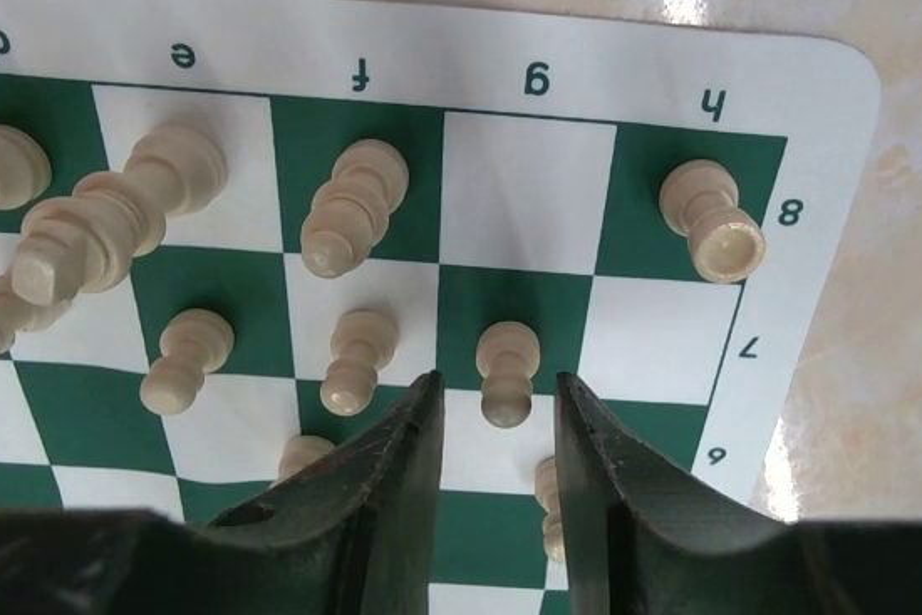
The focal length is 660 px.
Prompt: Where does the board at [540, 129] sit laterally compared with the fingertips?
Response: right by 0.9 centimeters

Prompt: How far forward along the gripper's pointing direction does the board at [540, 129] sit relative to the gripper's fingertips?
Response: 3.8 centimeters

